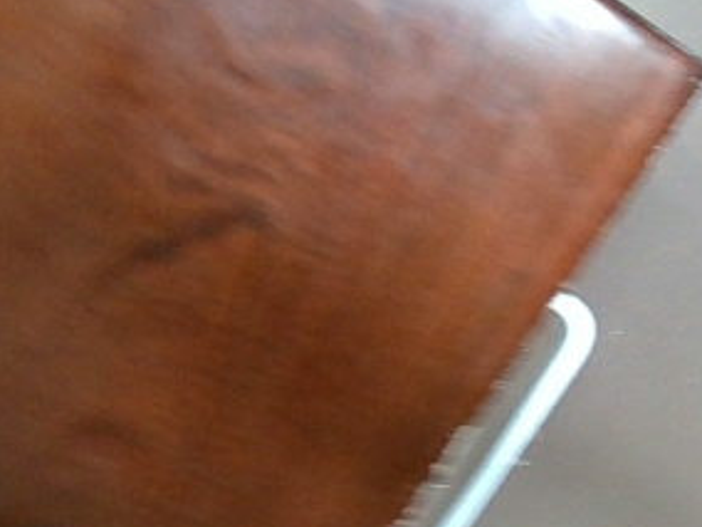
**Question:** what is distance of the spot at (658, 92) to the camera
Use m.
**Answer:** Maybe 0.301 m.

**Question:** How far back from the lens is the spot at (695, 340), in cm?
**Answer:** About 53.0 cm.

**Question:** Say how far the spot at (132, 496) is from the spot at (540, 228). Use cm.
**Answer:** Roughly 16.8 cm.

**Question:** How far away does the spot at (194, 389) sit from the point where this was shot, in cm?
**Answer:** Somewhere near 32.5 cm.

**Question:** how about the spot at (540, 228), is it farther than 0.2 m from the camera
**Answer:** Yep.

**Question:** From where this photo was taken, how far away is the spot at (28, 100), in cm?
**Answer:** Approximately 30.7 cm.

